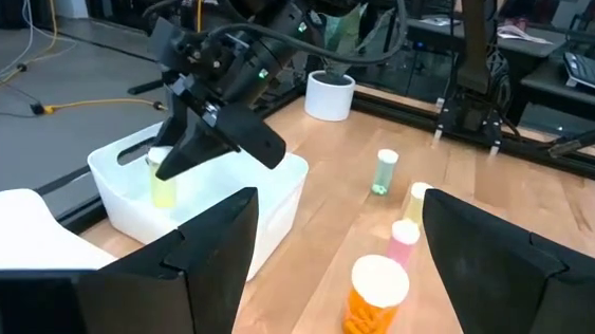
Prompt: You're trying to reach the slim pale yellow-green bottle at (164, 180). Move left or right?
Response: left

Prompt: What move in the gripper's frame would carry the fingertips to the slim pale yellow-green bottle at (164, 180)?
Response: 15.1 cm left, 8.5 cm down, 19.9 cm forward

